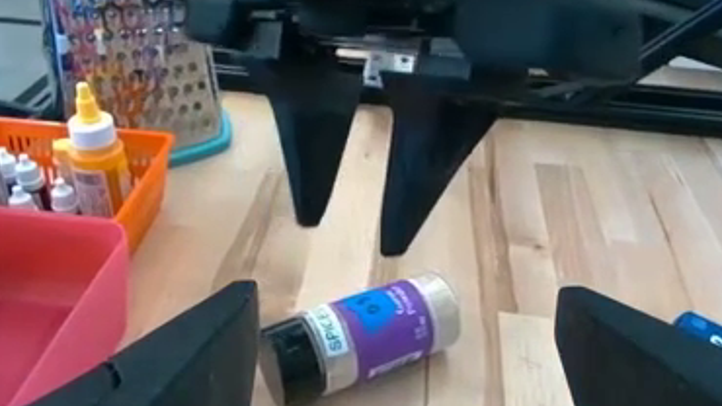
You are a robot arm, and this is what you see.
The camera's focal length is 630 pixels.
Please say distance from gripper finger tip until the red basket bin at (49, 260). In cm, please.
34.3 cm

